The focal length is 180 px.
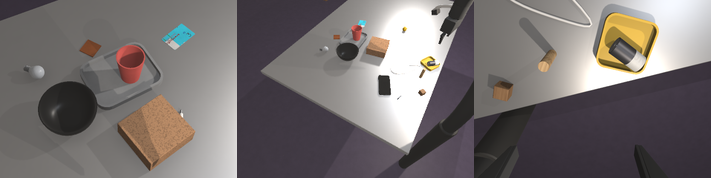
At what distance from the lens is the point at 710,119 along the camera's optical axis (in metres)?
1.486

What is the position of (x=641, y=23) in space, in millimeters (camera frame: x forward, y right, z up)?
(321, 86, 116)

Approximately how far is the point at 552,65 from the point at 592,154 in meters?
1.418

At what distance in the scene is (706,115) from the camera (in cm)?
146.7

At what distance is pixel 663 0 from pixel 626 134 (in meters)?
1.344

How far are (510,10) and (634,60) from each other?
0.754 ft

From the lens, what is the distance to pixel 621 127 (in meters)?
1.496

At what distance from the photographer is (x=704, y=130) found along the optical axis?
153.2 centimetres

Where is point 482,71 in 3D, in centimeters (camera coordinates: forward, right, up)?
(35.6, -21.7, 3.4)

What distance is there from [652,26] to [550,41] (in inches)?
7.32

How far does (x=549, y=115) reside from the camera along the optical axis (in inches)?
56.35

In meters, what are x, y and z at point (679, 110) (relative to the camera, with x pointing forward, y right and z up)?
(1.439, 0.692, -0.172)

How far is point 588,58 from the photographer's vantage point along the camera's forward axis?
0.349 meters

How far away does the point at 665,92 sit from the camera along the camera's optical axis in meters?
1.364

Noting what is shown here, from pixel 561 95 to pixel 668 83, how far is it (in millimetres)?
1138

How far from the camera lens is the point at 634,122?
1481 mm

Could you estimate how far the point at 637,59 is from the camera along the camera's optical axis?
0.316 m
